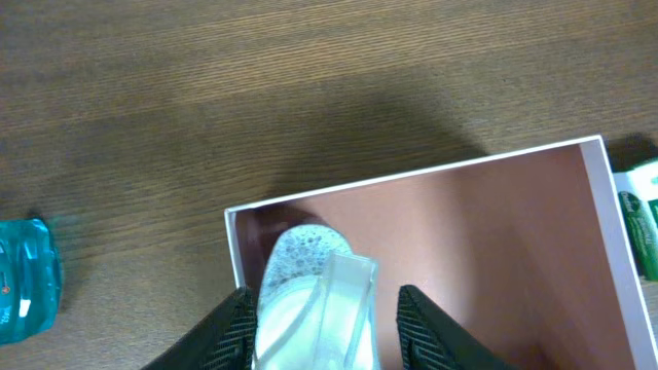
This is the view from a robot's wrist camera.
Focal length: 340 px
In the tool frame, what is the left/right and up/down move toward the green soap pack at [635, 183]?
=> Right by 22.2 centimetres, down by 3.1 centimetres
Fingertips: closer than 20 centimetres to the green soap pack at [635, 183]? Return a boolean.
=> False
